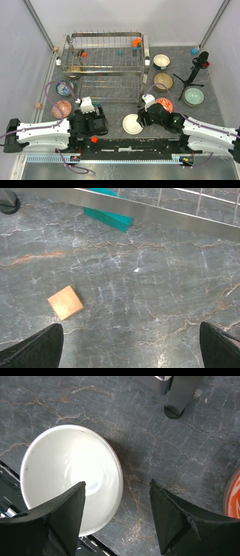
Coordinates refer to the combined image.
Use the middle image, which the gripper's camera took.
> fingertips—the wooden cube @ (66, 302) distance? I need it in inches. A rough figure will do.
about 4 inches
